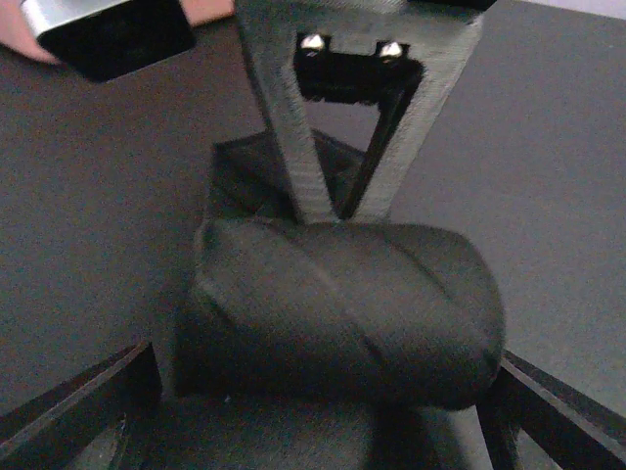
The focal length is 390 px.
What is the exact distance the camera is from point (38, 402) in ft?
0.209

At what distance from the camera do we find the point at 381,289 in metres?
0.081

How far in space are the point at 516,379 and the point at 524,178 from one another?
142 millimetres

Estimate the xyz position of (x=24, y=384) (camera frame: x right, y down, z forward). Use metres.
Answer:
(-0.077, 0.039, 0.101)

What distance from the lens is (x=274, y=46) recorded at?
9.9 cm

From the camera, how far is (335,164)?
171 mm

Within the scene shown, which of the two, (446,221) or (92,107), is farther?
(92,107)

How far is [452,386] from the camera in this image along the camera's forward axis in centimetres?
8.0

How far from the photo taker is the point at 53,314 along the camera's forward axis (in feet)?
0.378

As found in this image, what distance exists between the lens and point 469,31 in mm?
102

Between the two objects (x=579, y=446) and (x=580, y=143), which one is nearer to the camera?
(x=579, y=446)

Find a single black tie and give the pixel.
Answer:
(337, 314)

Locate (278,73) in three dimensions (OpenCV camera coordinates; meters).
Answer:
(-0.009, -0.044, 0.102)

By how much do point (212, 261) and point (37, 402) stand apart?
39mm

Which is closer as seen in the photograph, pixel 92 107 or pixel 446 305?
pixel 446 305

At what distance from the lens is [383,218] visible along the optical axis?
127 mm

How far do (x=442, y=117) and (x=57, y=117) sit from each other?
0.207 meters

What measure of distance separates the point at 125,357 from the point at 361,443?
0.061 metres
